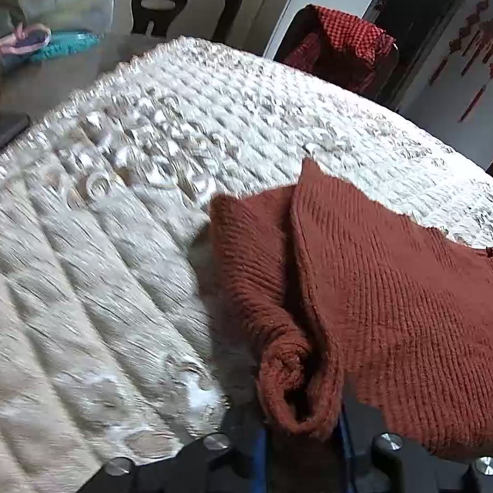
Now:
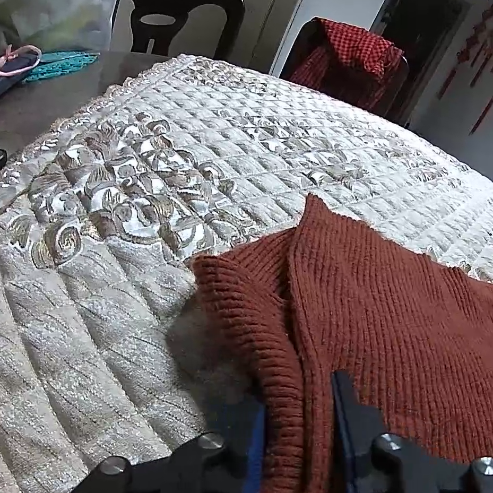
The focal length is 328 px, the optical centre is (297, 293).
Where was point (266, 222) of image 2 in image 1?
[267, 180]
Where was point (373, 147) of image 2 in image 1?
[361, 126]
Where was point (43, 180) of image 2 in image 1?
[68, 140]
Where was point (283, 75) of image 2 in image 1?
[276, 58]
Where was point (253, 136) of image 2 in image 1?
[253, 111]
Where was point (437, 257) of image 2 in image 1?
[417, 220]
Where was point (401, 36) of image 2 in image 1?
[394, 23]
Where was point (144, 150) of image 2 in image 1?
[158, 119]
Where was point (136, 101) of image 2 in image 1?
[145, 77]
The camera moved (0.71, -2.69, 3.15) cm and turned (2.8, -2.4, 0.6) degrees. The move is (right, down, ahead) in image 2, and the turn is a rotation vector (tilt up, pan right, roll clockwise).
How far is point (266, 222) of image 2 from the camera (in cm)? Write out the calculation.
Match in image 1: (267, 180)
Lens distortion: too large to triangulate
Depth by eye ≈ 21.0 cm
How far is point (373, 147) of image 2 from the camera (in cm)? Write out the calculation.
Match in image 1: (361, 126)
Lens distortion: too large to triangulate
Depth by eye ≈ 41.9 cm
